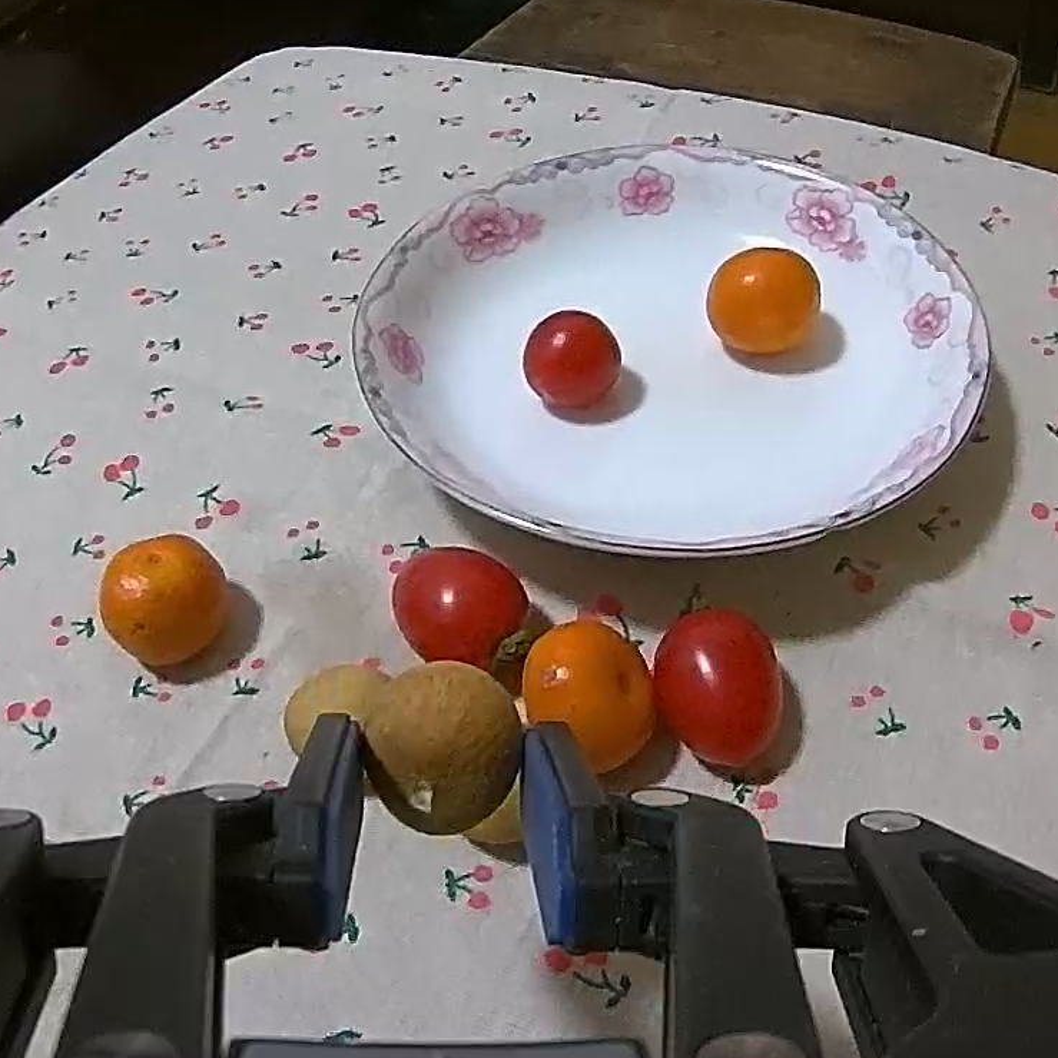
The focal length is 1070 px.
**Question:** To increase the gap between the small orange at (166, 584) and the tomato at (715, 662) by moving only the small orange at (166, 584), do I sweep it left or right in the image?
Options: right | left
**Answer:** left

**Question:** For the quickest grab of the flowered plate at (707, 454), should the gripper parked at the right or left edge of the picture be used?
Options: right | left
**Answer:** right

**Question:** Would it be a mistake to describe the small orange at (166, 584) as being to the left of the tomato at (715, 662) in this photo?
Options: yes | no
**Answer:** no

